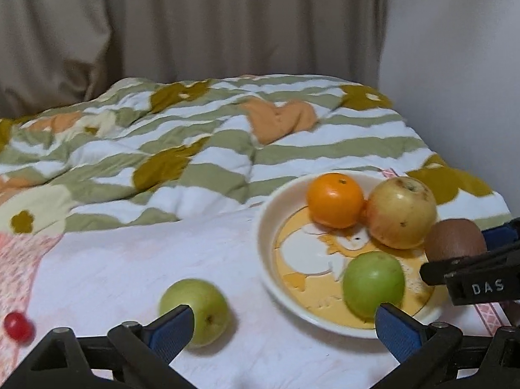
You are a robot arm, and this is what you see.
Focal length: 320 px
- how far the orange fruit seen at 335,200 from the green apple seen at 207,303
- 155 mm.
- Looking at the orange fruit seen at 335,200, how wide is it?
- 57 mm.
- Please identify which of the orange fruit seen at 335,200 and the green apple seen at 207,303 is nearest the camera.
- The green apple.
